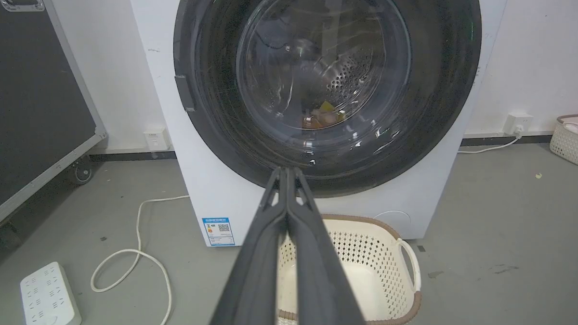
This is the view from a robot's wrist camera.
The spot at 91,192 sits 98.2 cm from the camera.
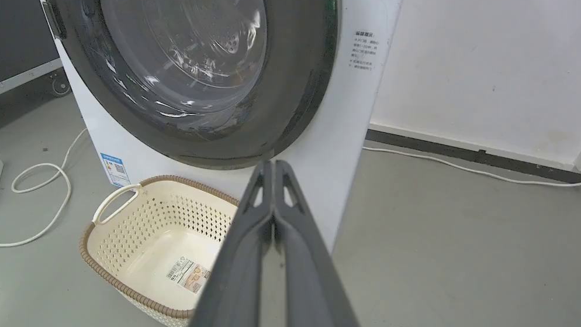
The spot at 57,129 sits 100.2 cm from the camera.
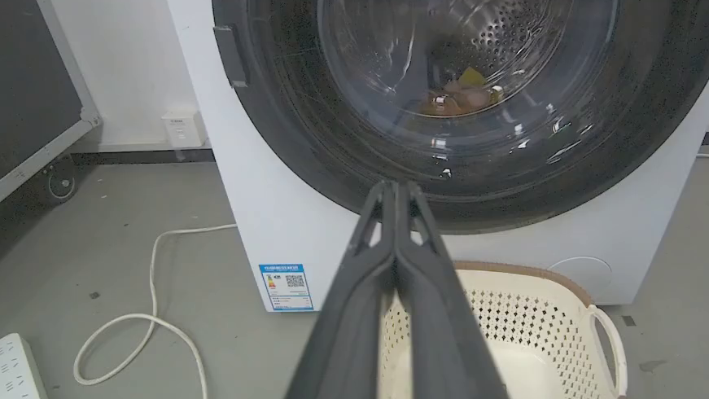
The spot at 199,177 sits 117.2 cm from the camera.
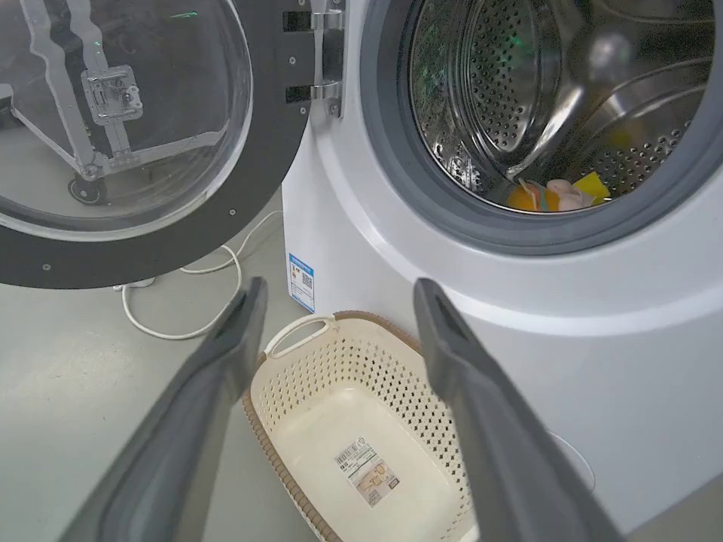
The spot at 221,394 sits 7.5 cm from the camera.
